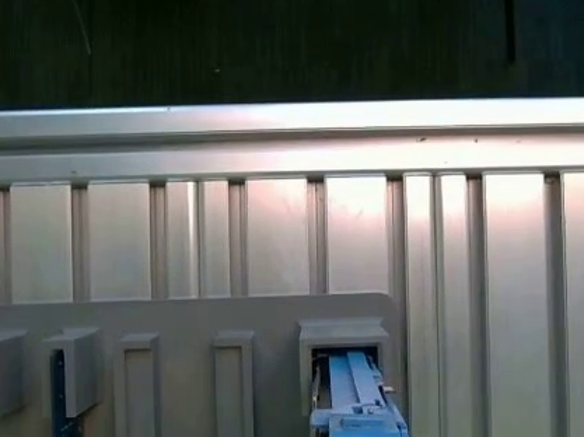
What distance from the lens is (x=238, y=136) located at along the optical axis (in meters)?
0.280

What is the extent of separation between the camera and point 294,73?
3.600ft

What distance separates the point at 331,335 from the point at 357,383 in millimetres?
53

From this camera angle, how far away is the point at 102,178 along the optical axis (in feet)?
0.926

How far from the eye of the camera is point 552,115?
0.898 feet

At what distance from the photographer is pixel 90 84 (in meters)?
1.121

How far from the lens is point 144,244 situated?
279mm

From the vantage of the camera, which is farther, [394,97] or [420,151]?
[394,97]

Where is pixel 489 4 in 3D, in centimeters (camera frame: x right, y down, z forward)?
(39.2, -42.3, 109.5)

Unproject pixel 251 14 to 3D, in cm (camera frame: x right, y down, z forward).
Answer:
(-7.9, -39.9, 111.0)

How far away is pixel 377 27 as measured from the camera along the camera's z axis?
3.601 ft

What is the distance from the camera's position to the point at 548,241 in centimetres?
27.2

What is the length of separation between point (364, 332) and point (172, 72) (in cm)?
97.1

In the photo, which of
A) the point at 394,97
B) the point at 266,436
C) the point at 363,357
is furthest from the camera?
the point at 394,97

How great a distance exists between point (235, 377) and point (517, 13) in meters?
1.079

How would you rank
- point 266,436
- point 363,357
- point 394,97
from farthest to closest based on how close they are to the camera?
1. point 394,97
2. point 266,436
3. point 363,357

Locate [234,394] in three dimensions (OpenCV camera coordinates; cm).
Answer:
(-2.7, 8.3, 25.9)

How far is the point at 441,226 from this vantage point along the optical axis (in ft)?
0.900

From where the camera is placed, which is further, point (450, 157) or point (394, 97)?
point (394, 97)

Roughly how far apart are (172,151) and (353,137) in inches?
3.56

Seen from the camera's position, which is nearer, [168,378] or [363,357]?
[363,357]

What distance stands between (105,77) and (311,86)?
406mm

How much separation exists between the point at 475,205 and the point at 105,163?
186 mm
